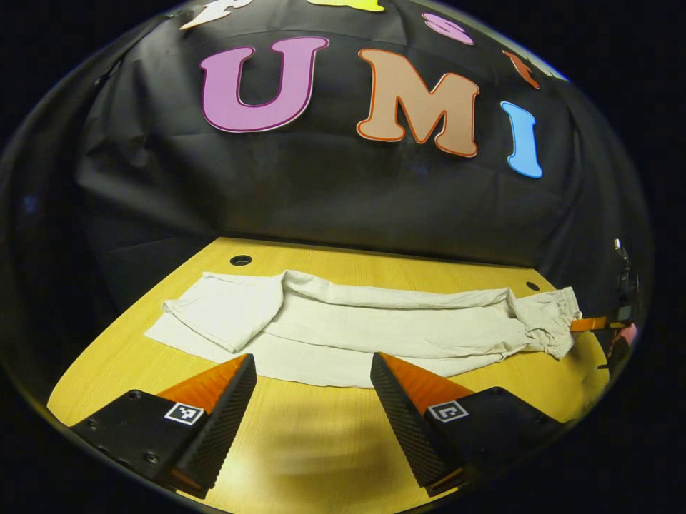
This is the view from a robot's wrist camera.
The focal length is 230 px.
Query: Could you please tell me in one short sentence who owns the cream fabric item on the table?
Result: I can't tell who owns it from the photo.
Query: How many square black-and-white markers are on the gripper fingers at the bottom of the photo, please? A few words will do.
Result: Two square markers.
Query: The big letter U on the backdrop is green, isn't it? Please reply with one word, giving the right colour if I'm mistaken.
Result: Purple
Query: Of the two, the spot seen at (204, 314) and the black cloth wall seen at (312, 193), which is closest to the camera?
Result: the spot seen at (204, 314)
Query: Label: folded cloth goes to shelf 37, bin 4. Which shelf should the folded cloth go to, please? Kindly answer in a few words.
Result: Shelf 37.
